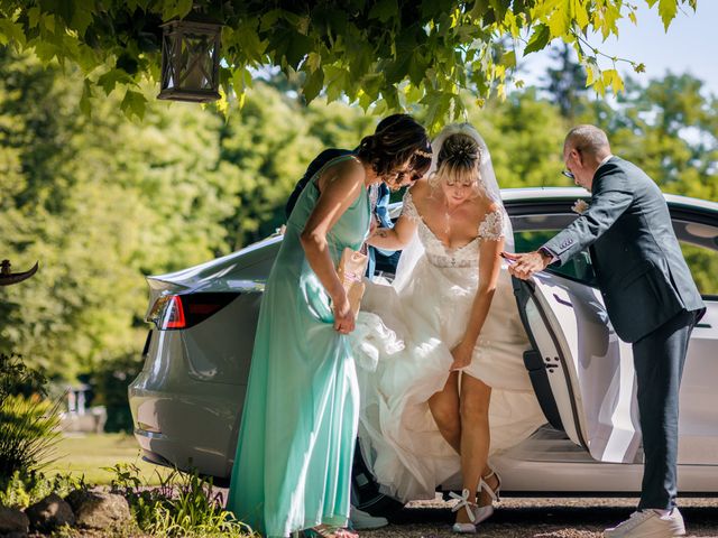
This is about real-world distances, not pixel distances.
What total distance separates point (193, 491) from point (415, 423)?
59.2 inches

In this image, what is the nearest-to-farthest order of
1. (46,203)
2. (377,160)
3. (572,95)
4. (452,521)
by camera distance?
(377,160) < (452,521) < (46,203) < (572,95)

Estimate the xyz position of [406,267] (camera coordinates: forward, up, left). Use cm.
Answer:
(673, 1, -27)

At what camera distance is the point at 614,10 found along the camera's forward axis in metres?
6.00

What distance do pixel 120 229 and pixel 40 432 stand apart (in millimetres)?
31135

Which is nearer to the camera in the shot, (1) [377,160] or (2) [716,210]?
(1) [377,160]

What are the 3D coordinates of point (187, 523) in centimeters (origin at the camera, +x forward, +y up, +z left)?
(541, -116, 78)

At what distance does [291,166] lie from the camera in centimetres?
5034

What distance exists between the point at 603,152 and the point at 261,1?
76.8 inches

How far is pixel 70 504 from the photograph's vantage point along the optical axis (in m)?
5.38

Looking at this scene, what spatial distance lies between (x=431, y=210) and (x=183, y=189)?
3717 cm

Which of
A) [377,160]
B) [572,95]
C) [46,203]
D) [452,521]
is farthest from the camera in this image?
[572,95]

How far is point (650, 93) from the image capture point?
174 feet

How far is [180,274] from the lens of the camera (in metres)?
6.82

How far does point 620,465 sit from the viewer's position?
6535 millimetres

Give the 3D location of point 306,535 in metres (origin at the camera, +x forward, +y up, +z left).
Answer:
(5.82, -1.31, 0.26)

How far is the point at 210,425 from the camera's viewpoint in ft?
20.8

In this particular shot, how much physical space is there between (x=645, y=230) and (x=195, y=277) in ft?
8.02

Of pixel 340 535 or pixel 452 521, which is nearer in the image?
pixel 340 535

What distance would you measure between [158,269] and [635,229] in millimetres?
37795

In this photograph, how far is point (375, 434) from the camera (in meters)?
6.59

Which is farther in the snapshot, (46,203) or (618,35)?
(46,203)

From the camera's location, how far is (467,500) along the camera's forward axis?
6.39 metres
